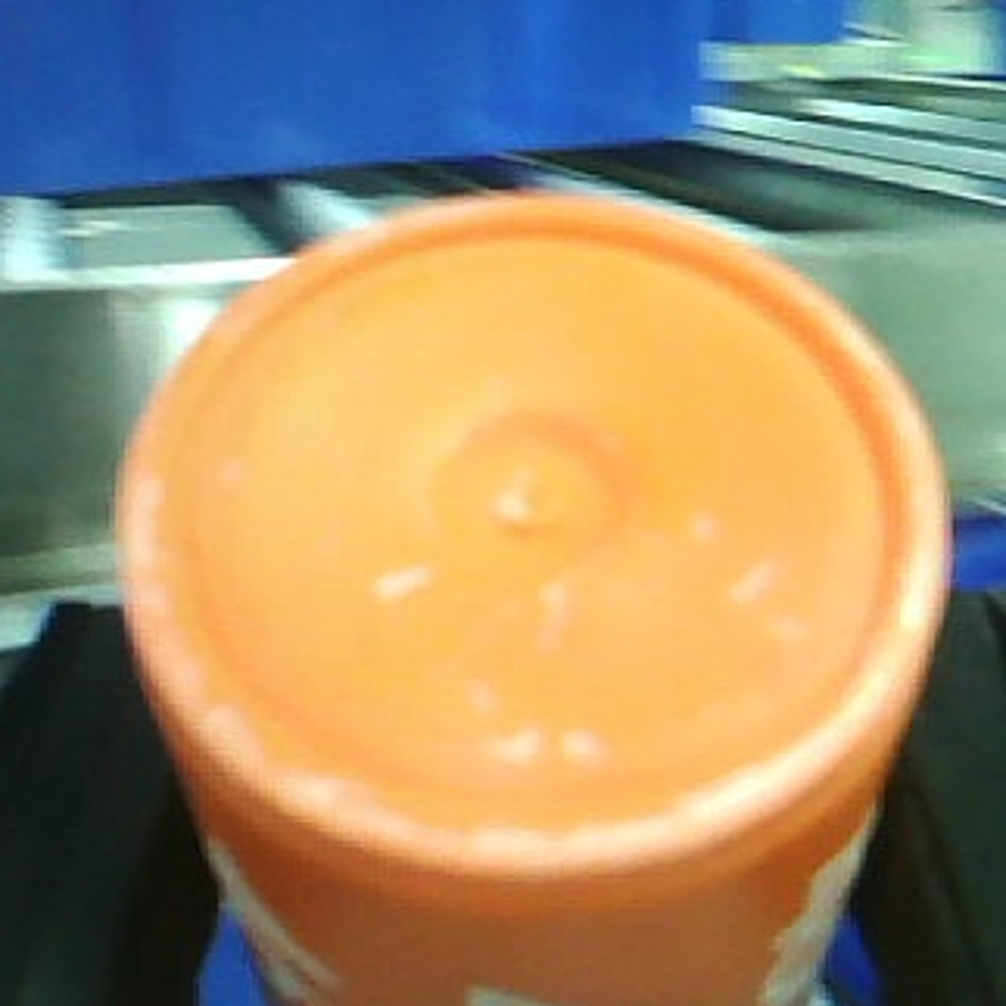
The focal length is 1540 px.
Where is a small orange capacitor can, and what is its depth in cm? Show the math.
Position in the image: (531, 521)
Edges: (129, 635), (935, 635)
Span in pixels = 935 - 129 = 806 px
Physical span ~ 4.3 cm
Distance from the camera = focal length * physical span / span in pixels = 1540 * 4.3 / 806 = 8.2 cm
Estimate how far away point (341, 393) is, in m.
0.09
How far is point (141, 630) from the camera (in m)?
0.08
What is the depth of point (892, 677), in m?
0.08
